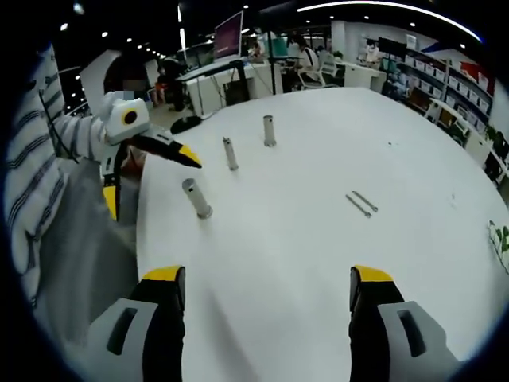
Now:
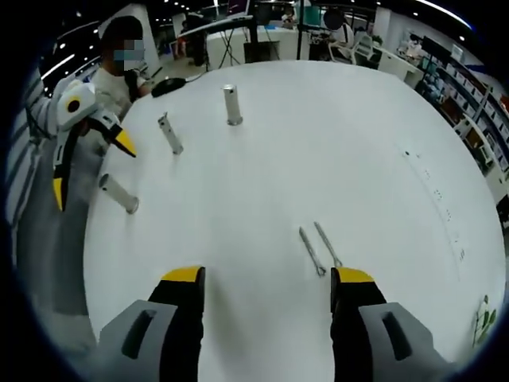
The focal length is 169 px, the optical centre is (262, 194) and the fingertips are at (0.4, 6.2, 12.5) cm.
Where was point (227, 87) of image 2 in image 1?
[267, 117]
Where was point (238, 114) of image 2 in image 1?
[273, 138]
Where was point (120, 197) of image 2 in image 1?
[198, 201]
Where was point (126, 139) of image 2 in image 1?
[190, 153]
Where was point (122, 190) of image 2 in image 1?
[200, 194]
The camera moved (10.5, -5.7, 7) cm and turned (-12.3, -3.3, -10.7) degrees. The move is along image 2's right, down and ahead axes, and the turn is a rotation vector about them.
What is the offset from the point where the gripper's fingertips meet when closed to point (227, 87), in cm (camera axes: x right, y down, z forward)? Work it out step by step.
Match in image 1: (267, 117)
Lens distortion: too large to triangulate
Estimated depth ≈ 19.3 cm
Right of the camera ≈ -4.7 cm
Down from the camera ≈ -14.6 cm
Offset = (right, down, depth) - fingertips = (-4.7, -14.6, 19.3) - (0.4, 6.2, 12.5) = (-5.1, -20.8, 6.8) cm
Between the fingers? no
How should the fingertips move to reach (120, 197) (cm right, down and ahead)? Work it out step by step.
Match in image 1: (198, 201)
Lens distortion: too large to triangulate
Estimated depth ≈ 15.4 cm
Right of the camera ≈ -17.6 cm
Down from the camera ≈ 0.4 cm
Offset = (right, down, depth) - fingertips = (-17.6, 0.4, 15.4) - (0.4, 6.2, 12.5) = (-18.0, -5.8, 2.9) cm
Between the fingers? no
